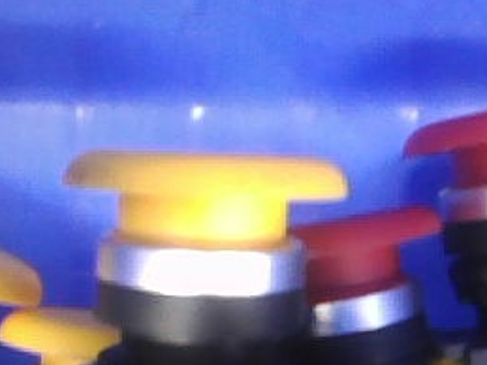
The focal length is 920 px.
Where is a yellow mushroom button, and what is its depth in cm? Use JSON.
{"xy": [179, 198], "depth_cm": 11.6}
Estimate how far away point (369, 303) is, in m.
0.143
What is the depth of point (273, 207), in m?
0.117
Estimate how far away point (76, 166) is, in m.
0.121
